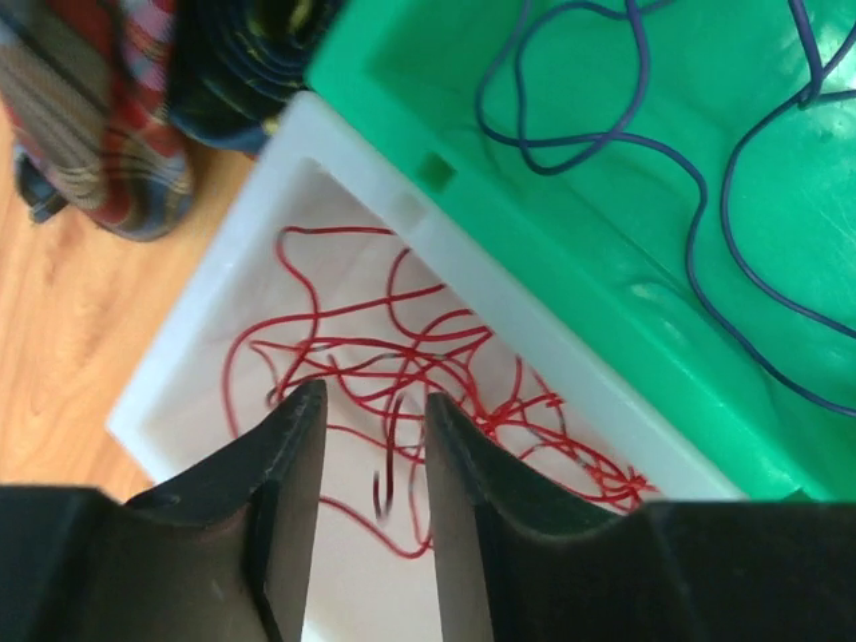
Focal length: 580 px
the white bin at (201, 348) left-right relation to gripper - Left.
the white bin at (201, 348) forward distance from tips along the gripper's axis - 0.6 inches.
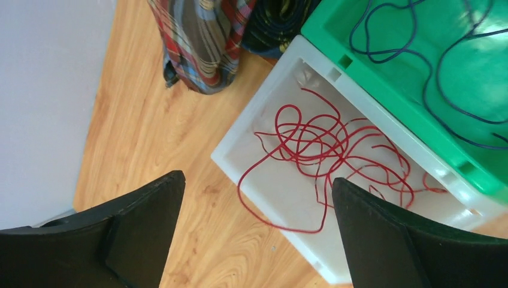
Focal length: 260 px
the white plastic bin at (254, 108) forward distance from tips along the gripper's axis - 2.5 inches.
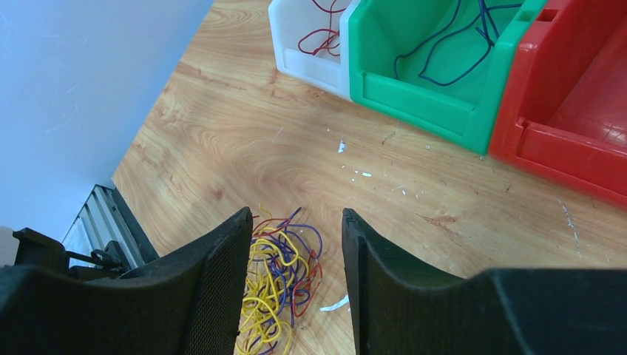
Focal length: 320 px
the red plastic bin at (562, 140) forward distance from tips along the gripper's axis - 1.3 inches.
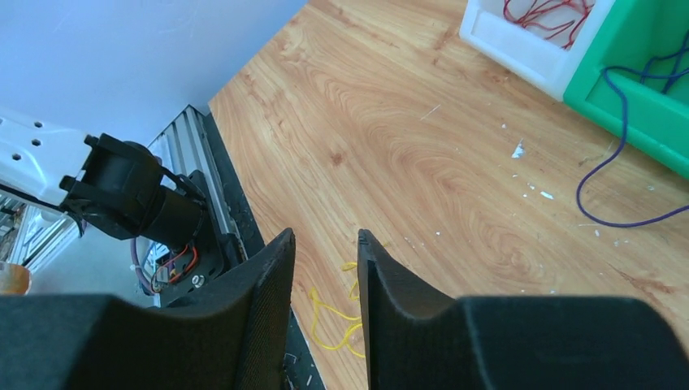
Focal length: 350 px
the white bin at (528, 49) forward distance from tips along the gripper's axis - 6.4 inches.
